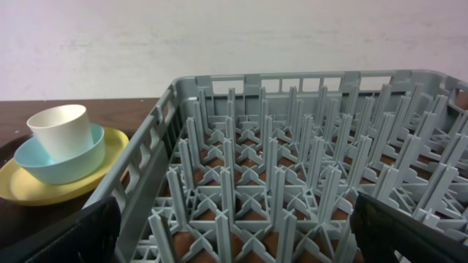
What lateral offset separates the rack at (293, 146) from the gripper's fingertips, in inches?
right: 4.0 inches
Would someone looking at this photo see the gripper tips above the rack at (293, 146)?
no
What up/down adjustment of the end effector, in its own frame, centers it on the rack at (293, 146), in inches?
down: 4.6 inches
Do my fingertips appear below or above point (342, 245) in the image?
above
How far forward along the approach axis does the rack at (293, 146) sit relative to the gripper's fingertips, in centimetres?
around 27.7 centimetres
